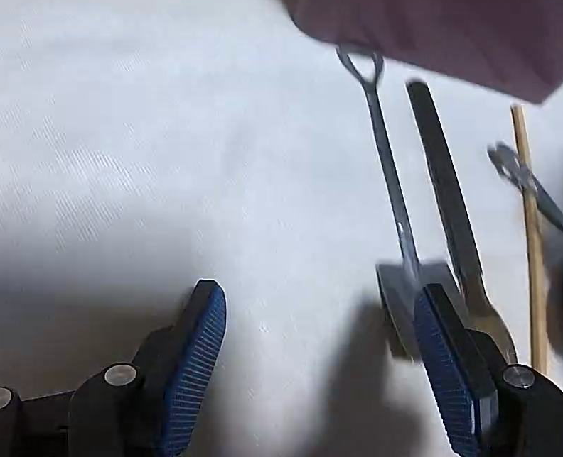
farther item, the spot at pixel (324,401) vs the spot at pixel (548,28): the spot at pixel (548,28)
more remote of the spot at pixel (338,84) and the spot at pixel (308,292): the spot at pixel (338,84)
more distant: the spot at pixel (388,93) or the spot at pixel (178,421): the spot at pixel (388,93)
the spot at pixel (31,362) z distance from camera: 10.4 cm
